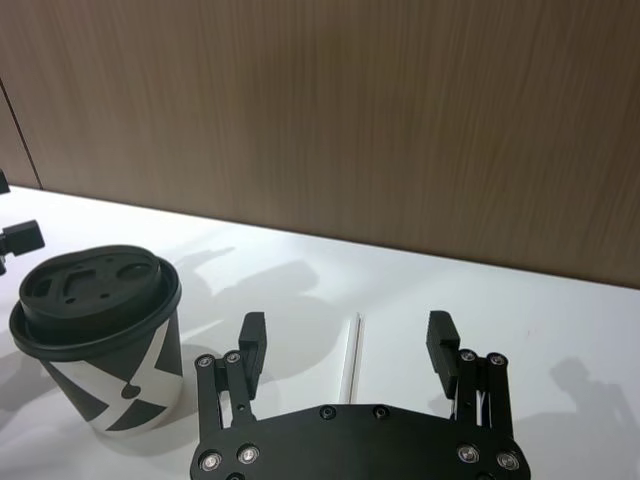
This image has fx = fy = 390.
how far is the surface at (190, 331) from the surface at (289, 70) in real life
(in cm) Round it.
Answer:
It's about 27 centimeters.
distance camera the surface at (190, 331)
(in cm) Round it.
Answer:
34 centimeters, roughly.
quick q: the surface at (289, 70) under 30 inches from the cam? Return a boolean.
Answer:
true
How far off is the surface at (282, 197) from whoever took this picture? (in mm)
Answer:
470 millimeters.
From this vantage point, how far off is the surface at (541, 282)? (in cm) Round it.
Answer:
Around 40 centimeters.
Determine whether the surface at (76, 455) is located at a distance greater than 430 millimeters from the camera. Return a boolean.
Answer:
false
